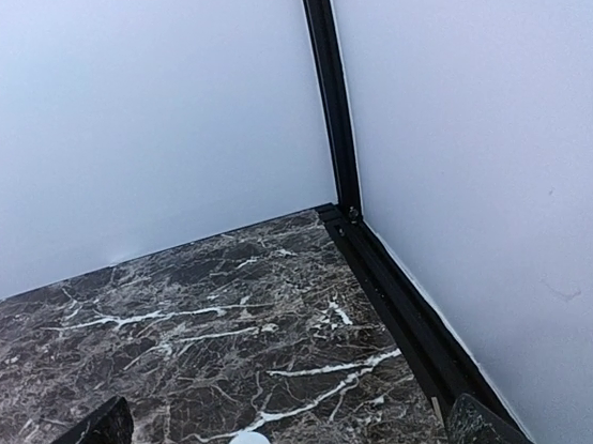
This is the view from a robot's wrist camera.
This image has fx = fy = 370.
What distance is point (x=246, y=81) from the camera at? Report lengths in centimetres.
48.5 centimetres
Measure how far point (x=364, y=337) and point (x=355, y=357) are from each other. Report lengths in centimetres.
2.4 centimetres
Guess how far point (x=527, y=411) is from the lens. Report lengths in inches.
8.8 inches
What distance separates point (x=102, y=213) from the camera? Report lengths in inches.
20.3 inches
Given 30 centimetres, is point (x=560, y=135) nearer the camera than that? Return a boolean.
true
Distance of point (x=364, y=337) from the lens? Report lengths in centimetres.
31.8 centimetres
